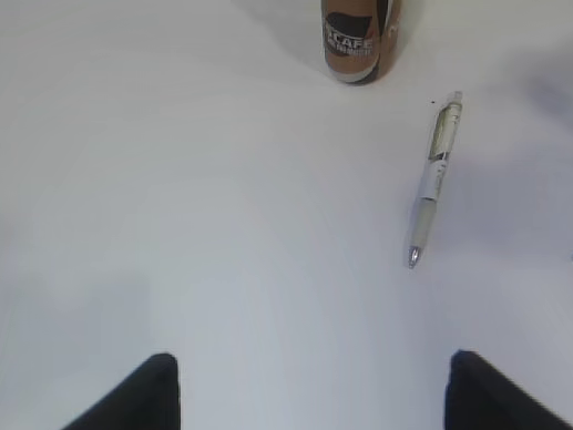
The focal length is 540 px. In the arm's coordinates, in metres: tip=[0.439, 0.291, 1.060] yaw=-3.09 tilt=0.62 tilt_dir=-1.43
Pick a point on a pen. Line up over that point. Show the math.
Pen: pixel (448, 119)
Spot straight below the gripper: (332, 390)
Offset right in the picture ~ 0.092 m
Offset up in the picture ~ 0.205 m
Picture right, in the arm's axes = (cos(yaw), sin(yaw)) = (cos(-3.09), sin(-3.09)) = (-0.999, -0.052)
Picture up, in the arm's axes = (-sin(yaw), cos(yaw)) = (0.052, -0.999)
Move = offset right * picture right + offset up * picture up = 0.092 * (-0.999, -0.052) + 0.205 * (0.052, -0.999) = (-0.081, -0.210) m
Goal = tip + move = (0.439, 0.291) + (-0.081, -0.210) = (0.358, 0.081) m
Length of the move = sqrt((-0.081)**2 + (-0.210)**2) = 0.225 m
Already lined up (within 0.02 m)? 0.225 >= 0.02, so no
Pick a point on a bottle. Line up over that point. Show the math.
Bottle: pixel (359, 27)
Spot straight below the gripper: (332, 390)
Offset right in the picture ~ 0.021 m
Offset up in the picture ~ 0.240 m
Picture right, in the arm's axes = (cos(yaw), sin(yaw)) = (cos(-3.09), sin(-3.09)) = (-0.999, -0.052)
Picture up, in the arm's axes = (-sin(yaw), cos(yaw)) = (0.052, -0.999)
Move = offset right * picture right + offset up * picture up = 0.021 * (-0.999, -0.052) + 0.240 * (0.052, -0.999) = (-0.008, -0.241) m
Goal = tip + move = (0.439, 0.291) + (-0.008, -0.241) = (0.431, 0.050) m
Length of the move = sqrt((-0.008)**2 + (-0.241)**2) = 0.241 m
Already lined up (within 0.02 m)? 0.241 >= 0.02, so no
